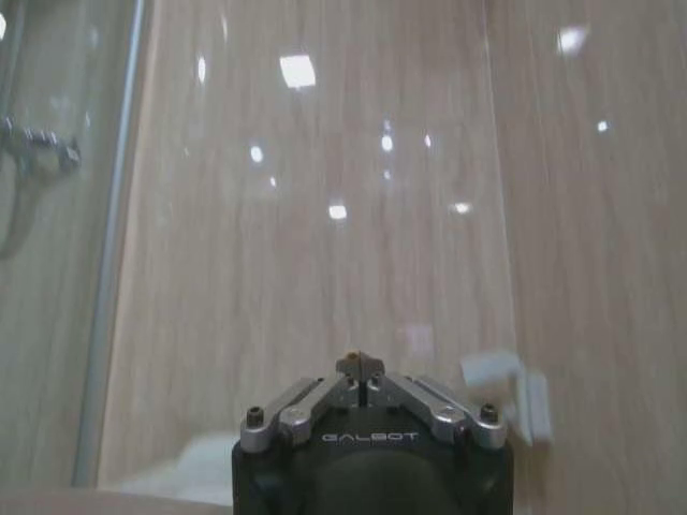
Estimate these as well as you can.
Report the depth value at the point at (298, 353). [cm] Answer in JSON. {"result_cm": 79.1}
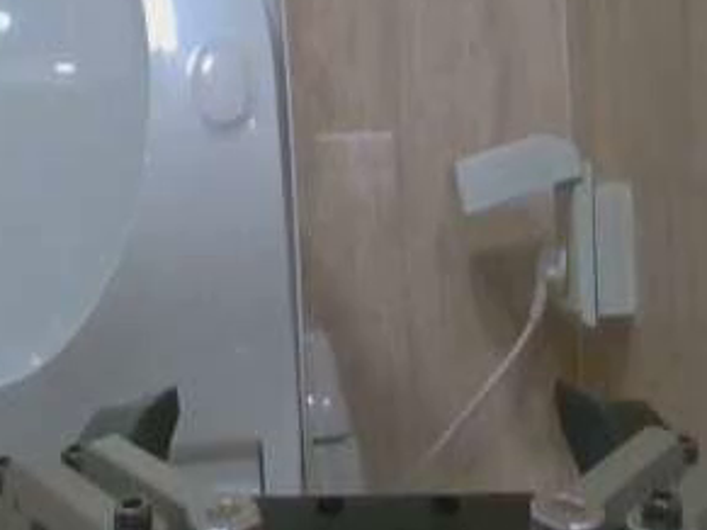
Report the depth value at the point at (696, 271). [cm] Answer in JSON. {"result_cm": 55.2}
